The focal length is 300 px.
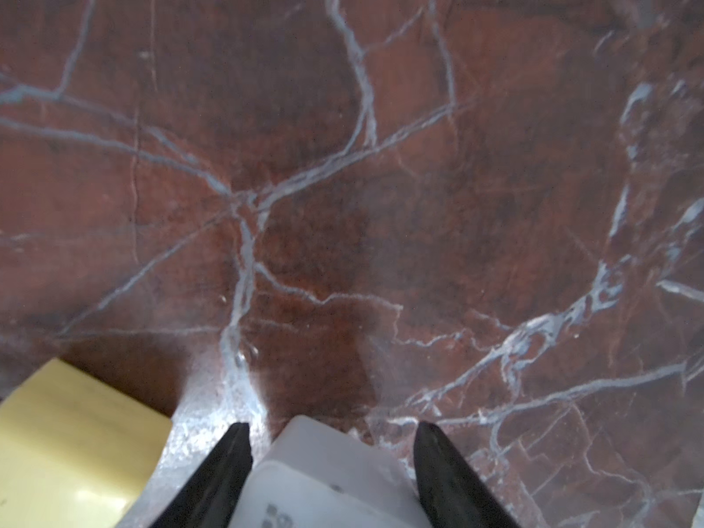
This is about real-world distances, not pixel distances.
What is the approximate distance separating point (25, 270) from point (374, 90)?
0.120 m

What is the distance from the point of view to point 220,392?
0.355 ft

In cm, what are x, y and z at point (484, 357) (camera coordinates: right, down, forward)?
(5.9, 3.9, 13.7)

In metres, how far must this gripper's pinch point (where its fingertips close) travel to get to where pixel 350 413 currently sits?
0.032

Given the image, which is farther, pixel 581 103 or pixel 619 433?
pixel 619 433

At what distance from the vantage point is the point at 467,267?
123 mm

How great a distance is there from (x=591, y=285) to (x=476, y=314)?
0.058 m

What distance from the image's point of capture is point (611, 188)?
0.433 feet

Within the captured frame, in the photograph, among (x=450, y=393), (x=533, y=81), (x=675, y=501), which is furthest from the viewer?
(x=675, y=501)

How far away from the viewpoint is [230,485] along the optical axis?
0.076 metres

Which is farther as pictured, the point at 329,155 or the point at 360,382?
the point at 360,382

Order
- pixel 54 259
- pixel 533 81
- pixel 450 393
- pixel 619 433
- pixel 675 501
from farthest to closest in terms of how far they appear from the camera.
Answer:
pixel 675 501 → pixel 619 433 → pixel 450 393 → pixel 533 81 → pixel 54 259

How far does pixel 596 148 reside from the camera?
0.411ft

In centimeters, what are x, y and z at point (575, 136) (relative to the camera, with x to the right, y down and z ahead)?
(8.6, -4.6, 12.1)

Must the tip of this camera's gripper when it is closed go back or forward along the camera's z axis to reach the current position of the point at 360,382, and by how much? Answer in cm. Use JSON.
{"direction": "forward", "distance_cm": 2.8}

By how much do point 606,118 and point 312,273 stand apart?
0.416 feet

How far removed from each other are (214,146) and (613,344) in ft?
0.650

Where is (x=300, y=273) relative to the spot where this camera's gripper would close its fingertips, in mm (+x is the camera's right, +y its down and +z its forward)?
(-13, -48, 11)

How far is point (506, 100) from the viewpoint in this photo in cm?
11.0

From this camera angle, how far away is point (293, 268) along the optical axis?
0.104 metres

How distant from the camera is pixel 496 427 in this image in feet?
0.494

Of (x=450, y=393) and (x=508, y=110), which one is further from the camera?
(x=450, y=393)

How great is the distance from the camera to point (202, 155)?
0.088 metres

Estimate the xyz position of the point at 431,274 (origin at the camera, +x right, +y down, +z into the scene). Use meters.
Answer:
(0.031, 0.004, 0.119)

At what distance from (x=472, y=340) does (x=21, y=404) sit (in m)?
0.152

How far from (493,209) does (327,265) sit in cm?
6.8

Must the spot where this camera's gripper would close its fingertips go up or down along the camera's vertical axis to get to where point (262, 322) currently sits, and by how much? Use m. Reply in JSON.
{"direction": "up", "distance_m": 0.031}
